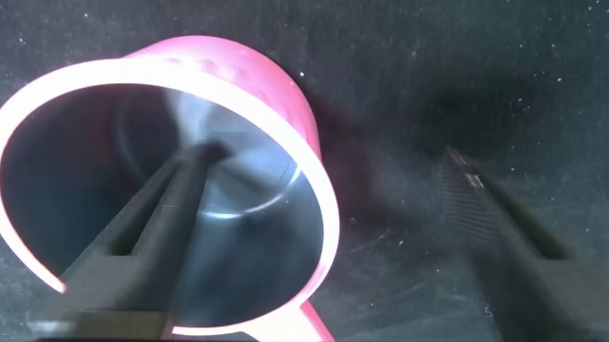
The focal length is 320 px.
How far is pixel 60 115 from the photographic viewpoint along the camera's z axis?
3.45 inches

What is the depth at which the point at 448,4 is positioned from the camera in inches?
3.87

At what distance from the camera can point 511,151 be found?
126 millimetres

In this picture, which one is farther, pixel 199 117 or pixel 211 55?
pixel 199 117

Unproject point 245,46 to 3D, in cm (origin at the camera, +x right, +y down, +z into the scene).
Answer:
(-2.0, -4.1, 10.6)

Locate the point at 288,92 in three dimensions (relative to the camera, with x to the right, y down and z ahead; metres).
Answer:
(-0.005, -0.025, 0.102)

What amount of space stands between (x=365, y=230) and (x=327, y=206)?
74 millimetres

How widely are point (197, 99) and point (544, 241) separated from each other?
4.51 inches

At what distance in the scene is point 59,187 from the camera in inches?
3.81

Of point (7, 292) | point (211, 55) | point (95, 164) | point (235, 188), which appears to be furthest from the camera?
point (7, 292)

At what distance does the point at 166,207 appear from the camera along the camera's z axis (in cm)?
9.1

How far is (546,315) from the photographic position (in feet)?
0.231

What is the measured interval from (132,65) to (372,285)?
14.7 centimetres

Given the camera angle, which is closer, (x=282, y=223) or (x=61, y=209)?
(x=61, y=209)

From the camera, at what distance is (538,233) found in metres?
0.085

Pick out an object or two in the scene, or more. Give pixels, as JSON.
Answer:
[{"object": "pan", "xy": [232, 119]}]

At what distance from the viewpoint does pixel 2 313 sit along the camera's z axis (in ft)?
0.608

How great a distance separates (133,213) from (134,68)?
4.3 centimetres
